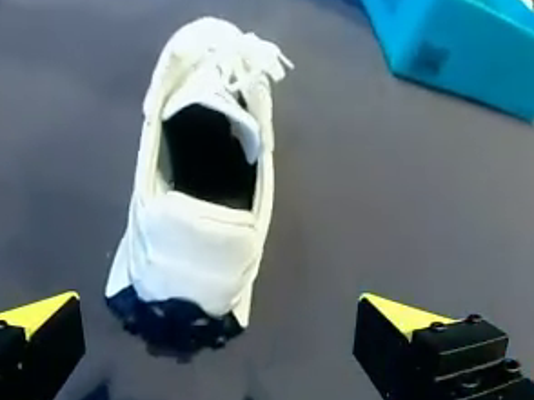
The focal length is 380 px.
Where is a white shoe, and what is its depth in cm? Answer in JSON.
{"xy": [186, 231], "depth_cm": 14.6}
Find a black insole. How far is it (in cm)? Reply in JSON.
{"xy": [209, 168], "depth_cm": 24.8}
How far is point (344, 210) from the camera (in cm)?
31.1
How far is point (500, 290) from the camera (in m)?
0.279
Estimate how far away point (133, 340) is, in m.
0.216
